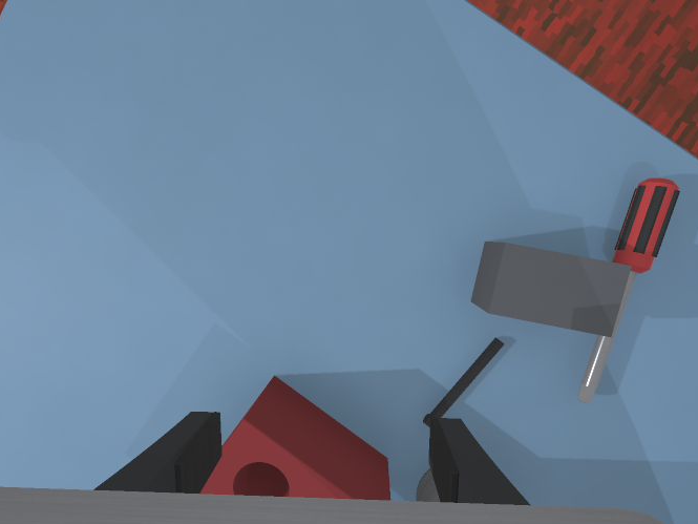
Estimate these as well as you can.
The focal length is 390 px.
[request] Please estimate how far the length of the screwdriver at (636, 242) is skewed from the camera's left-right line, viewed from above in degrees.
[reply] 76
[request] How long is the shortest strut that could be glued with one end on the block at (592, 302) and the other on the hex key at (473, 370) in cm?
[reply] 1.8
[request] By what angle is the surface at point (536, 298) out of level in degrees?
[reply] 0
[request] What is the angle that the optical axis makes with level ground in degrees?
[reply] 85
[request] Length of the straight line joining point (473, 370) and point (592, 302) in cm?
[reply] 7.5
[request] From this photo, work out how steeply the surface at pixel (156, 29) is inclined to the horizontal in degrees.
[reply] 0
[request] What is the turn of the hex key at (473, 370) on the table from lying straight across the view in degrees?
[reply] 53
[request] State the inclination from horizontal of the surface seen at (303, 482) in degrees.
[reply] 0
